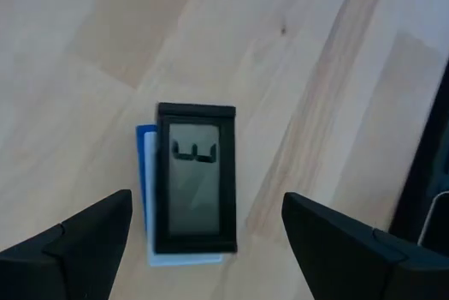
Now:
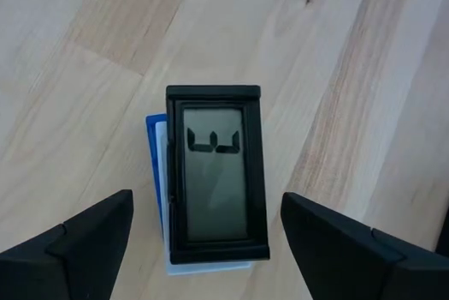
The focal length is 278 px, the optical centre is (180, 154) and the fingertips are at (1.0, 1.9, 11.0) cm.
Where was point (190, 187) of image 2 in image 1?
[173, 190]
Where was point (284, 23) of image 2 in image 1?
[261, 49]
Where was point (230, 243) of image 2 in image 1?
[205, 238]
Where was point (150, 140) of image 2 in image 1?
[139, 147]
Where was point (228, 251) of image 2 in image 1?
[203, 243]
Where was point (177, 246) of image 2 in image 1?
[161, 240]
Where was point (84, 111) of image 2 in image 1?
[79, 118]
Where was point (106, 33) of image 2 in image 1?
[103, 49]
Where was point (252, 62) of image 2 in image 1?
[232, 82]
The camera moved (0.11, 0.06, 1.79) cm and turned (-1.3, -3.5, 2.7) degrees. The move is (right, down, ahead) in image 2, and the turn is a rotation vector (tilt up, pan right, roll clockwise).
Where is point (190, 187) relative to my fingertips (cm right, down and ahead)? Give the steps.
Match in image 1: (173, 190)
Lens distortion: small
Without the rotation = (173, 190) rotated by (1.3, 3.5, -2.7) degrees = (192, 184)
Disparity in y = 184 − 187 = -3 px, too small to triangulate
Depth ≈ 10.0 cm
Right of the camera = (x − centre x) × depth ÷ focal length = (190 − 180) × 10.0 ÷ 278 = 0.4 cm
Down from the camera = (y − centre y) × depth ÷ focal length = (187 − 154) × 10.0 ÷ 278 = 1.2 cm
From the fingertips = (right, down, depth) − fingertips = (0.4, 1.2, 10.0) − (1.0, 1.9, 11.0) = (-0.6, -0.7, -1.0) cm
Between the fingers? maybe
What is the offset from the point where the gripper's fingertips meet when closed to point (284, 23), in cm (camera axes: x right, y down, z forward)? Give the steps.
Match in image 1: (261, 49)
Lens distortion: small, but the parallax is too slight for a reliable depth
Depth ≈ 16.1 cm
Right of the camera = (x − centre x) × depth ÷ focal length = (284 − 180) × 16.1 ÷ 278 = 6.0 cm
Down from the camera = (y − centre y) × depth ÷ focal length = (23 − 154) × 16.1 ÷ 278 = -7.6 cm
From the fingertips = (right, down, depth) − fingertips = (6.0, -7.6, 16.1) − (1.0, 1.9, 11.0) = (5.0, -9.5, 5.1) cm
Between the fingers? no
